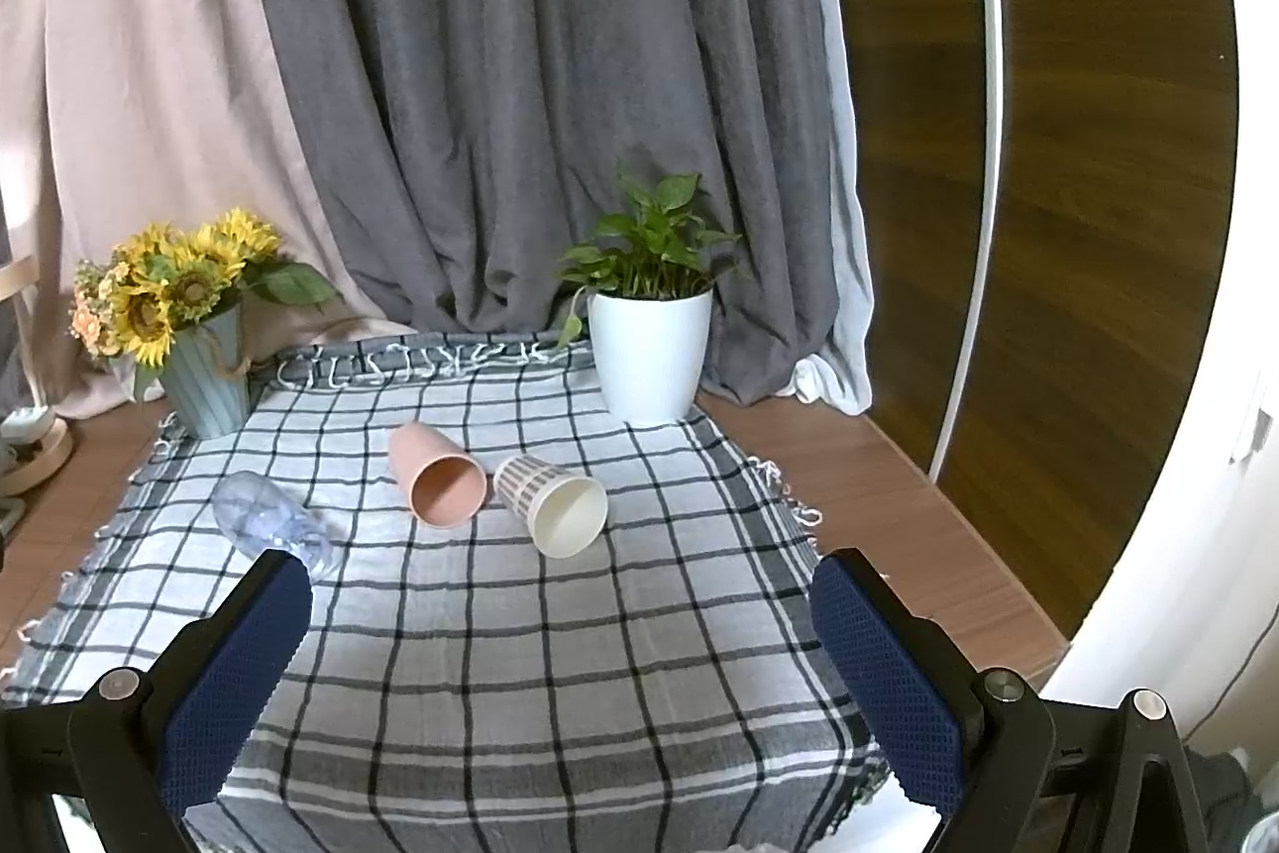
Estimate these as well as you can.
[request] In a mirrored copy of this image, which would be further right, the white potted plant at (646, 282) or the pink cup at (442, 479)?
[reply] the pink cup
[request] If I drag the white potted plant straight away from the pink cup at (442, 479), which way does it move in the image, left or right?
[reply] right
